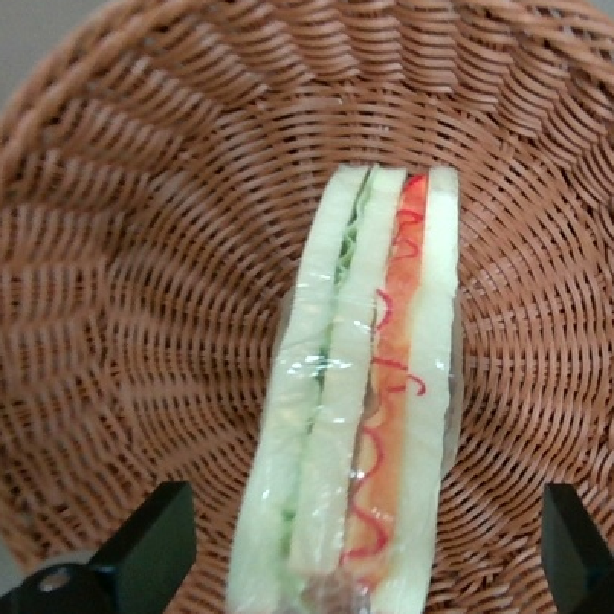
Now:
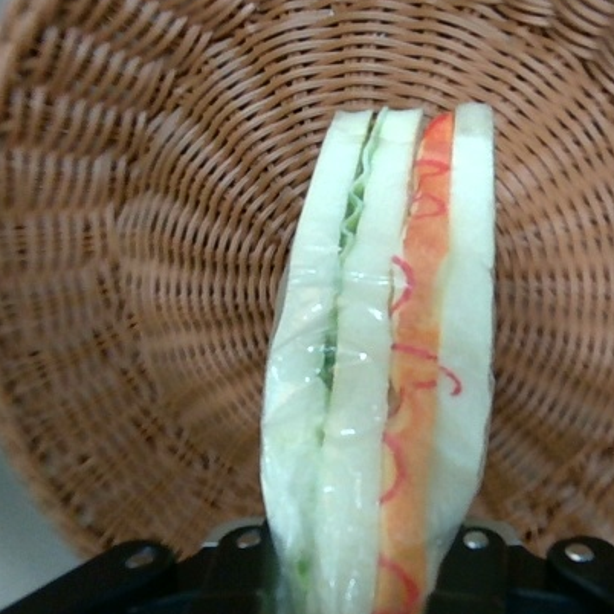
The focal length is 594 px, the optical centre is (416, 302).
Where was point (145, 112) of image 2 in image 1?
[149, 171]
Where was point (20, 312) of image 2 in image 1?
[8, 362]
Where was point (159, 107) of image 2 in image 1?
[163, 168]
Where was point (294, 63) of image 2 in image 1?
[301, 145]
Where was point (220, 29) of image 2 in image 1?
[232, 104]
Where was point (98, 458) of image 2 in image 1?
[75, 507]
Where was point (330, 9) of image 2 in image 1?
[339, 98]
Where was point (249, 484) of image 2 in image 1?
[220, 532]
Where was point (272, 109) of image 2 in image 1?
[277, 184]
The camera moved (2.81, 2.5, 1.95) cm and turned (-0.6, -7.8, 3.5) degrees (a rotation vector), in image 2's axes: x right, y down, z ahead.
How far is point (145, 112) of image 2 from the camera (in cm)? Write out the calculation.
Match in image 1: (149, 171)
Lens distortion: small
Without the rotation = (149, 171) rotated by (0.6, 7.8, -3.5) degrees = (233, 185)
Disparity in x = 233 − 145 = 88 px
Pixels from centre = 233 − 416 = -183 px
Depth = (focal length × move right − pixels from centre × move ahead) ÷ disparity = (594 × 2.81 − (-183) × 1.95) ÷ 88 = (1669.14 − (-356.85)) ÷ 88 = 2025.99 ÷ 88 = 23.0 cm
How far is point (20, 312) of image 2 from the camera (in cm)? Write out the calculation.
Match in image 1: (8, 362)
Lens distortion: small
Without the rotation = (8, 362) rotated by (0.6, 7.8, -3.5) degrees = (122, 372)
Disparity in x = 122 − 20 = 102 px
Pixels from centre = 122 − 416 = -294 px
Depth = (focal length × move right − pixels from centre × move ahead) ÷ disparity = (594 × 2.81 − (-294) × 1.95) ÷ 102 = (1669.14 − (-573.3)) ÷ 102 = 2242.44 ÷ 102 = 22.0 cm
